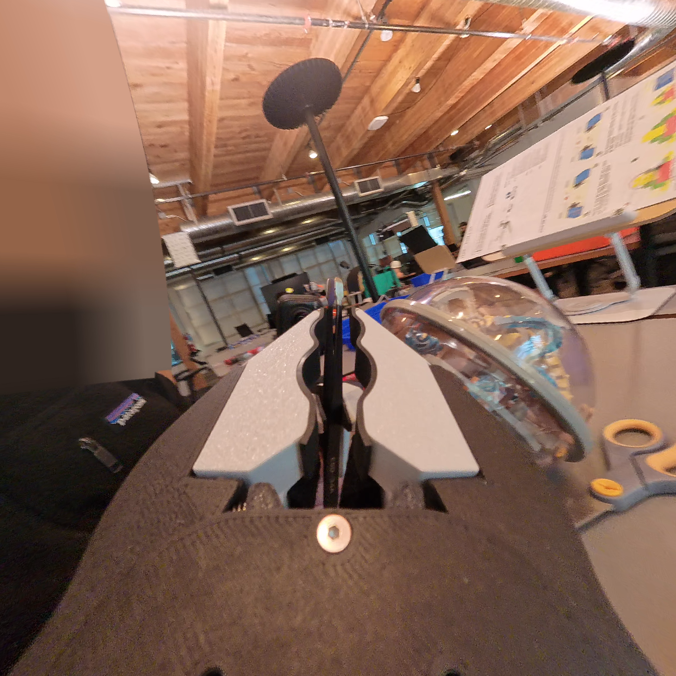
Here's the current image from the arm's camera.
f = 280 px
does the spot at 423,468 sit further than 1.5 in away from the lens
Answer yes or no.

yes

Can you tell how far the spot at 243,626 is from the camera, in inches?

1.6

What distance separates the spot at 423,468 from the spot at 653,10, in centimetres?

643.6

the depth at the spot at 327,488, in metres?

0.133

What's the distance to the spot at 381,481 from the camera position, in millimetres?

74

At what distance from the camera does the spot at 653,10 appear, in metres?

3.418

